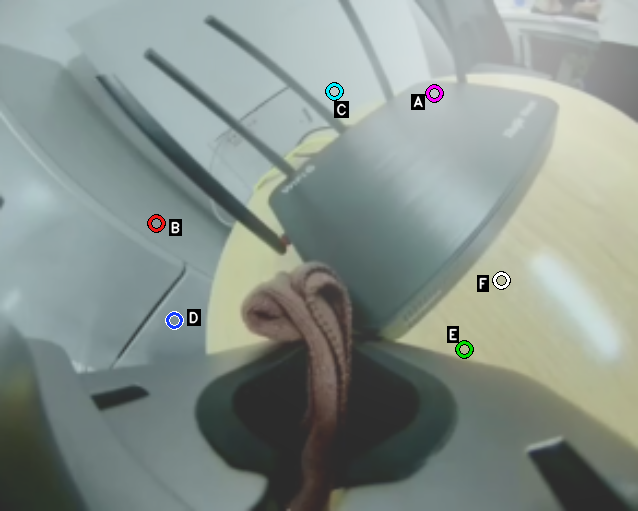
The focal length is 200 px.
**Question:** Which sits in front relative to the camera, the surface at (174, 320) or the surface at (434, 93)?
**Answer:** The surface at (434, 93).

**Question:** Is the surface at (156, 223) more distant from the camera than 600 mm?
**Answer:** Nope.

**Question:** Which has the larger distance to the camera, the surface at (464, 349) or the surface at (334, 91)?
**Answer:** The surface at (334, 91).

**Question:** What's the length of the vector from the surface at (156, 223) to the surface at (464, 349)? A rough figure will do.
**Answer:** About 579 mm.

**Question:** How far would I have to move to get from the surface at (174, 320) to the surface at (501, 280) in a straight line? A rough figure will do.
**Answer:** About 596 mm.

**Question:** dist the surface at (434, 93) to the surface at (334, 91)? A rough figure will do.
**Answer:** About 471 mm.

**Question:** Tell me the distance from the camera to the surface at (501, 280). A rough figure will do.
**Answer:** About 89 mm.

